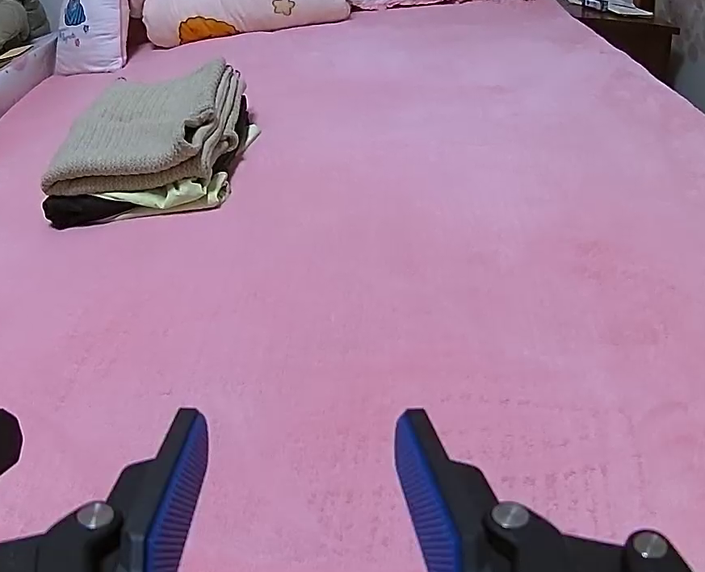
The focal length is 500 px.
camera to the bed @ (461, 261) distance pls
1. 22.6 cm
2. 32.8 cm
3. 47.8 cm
3
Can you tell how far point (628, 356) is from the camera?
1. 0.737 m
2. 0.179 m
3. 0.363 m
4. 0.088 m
3
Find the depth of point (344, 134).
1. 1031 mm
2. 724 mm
2
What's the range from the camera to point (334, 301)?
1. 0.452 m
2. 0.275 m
1
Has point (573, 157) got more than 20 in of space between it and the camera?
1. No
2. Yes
2
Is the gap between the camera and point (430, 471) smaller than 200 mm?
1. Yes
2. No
1
